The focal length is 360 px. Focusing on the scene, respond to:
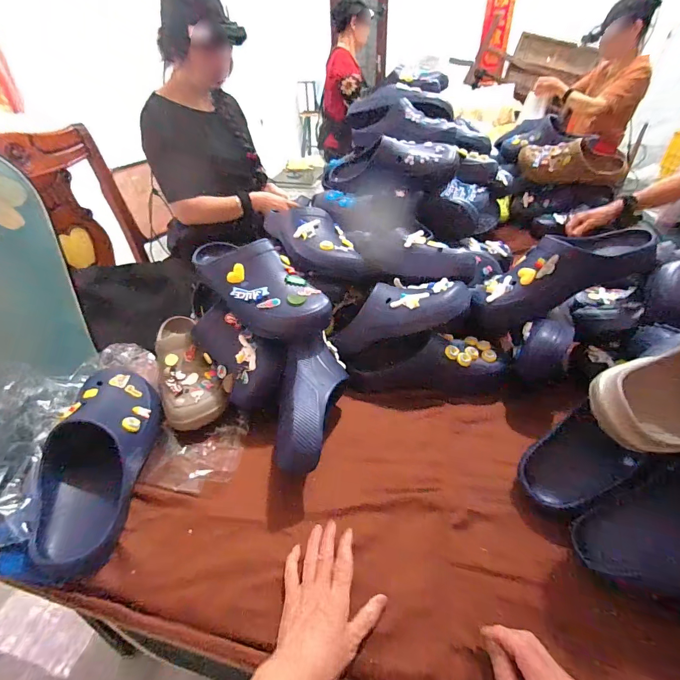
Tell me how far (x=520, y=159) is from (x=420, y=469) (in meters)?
1.039

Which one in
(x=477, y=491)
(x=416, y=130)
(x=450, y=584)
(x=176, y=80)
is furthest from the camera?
(x=176, y=80)

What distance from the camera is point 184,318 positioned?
75.1 cm

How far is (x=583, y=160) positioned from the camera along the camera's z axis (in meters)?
1.008

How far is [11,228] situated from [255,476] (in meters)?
0.512

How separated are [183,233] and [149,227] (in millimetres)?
194

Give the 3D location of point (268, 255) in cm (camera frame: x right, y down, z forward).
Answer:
(-11.8, -13.9, 59.8)

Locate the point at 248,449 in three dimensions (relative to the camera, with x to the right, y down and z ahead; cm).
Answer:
(-14.2, 16.9, 56.0)

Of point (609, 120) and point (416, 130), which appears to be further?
point (609, 120)

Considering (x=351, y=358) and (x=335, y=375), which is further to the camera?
(x=351, y=358)

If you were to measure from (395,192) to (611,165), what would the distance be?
0.657 meters

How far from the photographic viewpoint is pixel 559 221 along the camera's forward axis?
1.044 meters

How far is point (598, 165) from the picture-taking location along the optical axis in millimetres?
992

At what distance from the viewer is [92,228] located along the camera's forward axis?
107.3 centimetres

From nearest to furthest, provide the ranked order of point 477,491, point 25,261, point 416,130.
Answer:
point 477,491, point 25,261, point 416,130

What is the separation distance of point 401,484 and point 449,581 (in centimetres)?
12.6

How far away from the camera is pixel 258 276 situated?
0.579 meters

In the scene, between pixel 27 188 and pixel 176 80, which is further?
pixel 176 80

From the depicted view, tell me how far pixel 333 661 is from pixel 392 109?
1046 mm

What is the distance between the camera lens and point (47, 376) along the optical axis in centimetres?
56.2

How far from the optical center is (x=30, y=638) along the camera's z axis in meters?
0.921

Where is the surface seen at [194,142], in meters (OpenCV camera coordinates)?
(-0.464, -0.631, 1.160)

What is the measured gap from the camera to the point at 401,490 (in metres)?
0.501
